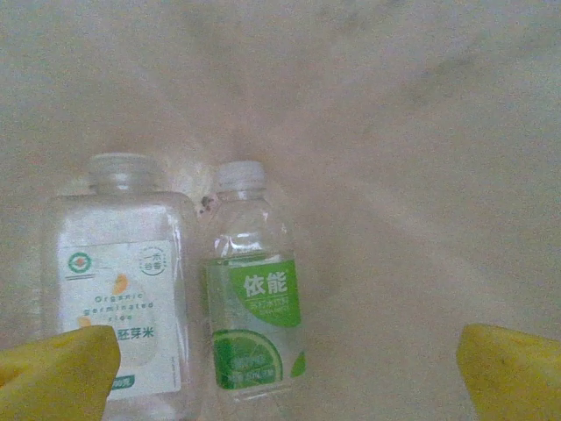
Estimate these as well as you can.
Operator: As the image shows it, is the green-label bottle near 254,307 left or right of the white-label bottle near 118,298?
Robot: right
Operator: Is the gripper's fingertip position short of the white-label bottle near 118,298 after moving 200 millimeters forward? (yes/no)
Robot: No
